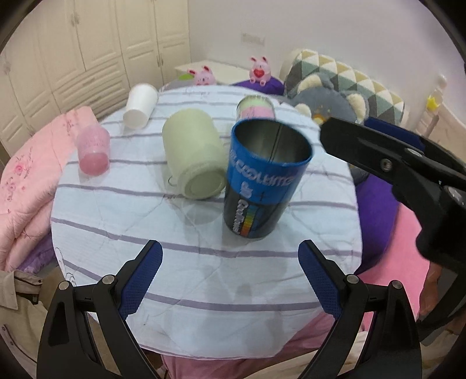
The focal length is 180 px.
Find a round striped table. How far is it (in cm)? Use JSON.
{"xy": [204, 277], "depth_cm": 16.3}
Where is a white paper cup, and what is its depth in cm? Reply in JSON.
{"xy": [140, 106], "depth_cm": 28.3}
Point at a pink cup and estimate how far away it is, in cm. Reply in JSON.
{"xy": [93, 149], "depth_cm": 21.3}
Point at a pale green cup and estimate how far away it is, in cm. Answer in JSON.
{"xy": [195, 154], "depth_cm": 18.4}
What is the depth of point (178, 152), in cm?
19.1
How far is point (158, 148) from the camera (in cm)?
27.8
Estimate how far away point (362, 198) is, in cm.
45.0
